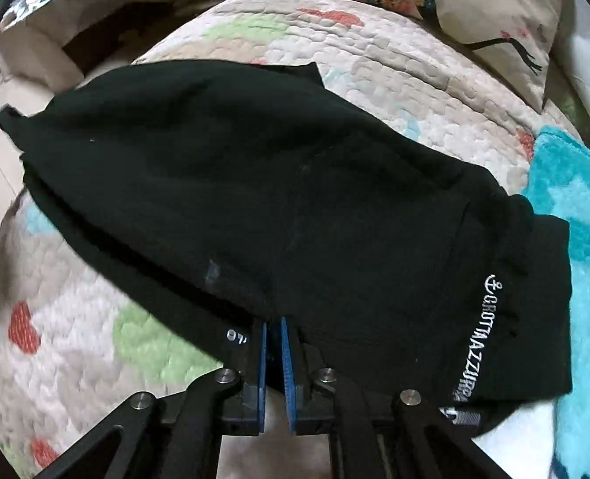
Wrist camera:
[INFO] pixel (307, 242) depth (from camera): 15 cm.
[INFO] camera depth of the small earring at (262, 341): No small earring in this image.
